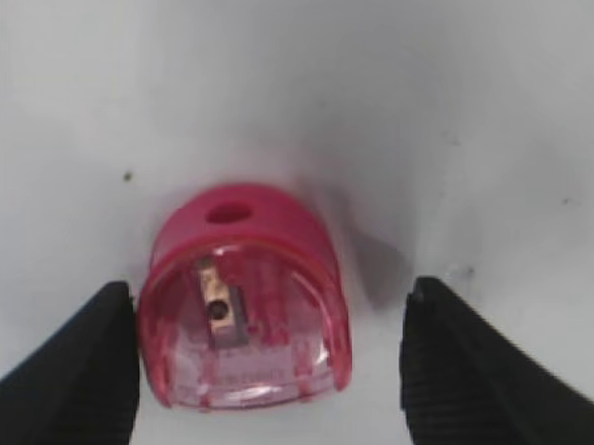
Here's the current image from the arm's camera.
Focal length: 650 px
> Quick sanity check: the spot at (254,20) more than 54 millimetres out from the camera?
yes
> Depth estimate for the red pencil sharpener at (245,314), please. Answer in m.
around 0.110 metres
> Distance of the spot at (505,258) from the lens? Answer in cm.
around 12.8 centimetres
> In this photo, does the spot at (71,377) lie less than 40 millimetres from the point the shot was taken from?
no
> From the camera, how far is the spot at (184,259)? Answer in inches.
around 4.1 inches
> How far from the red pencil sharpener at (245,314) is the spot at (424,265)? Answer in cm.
around 3.9 centimetres
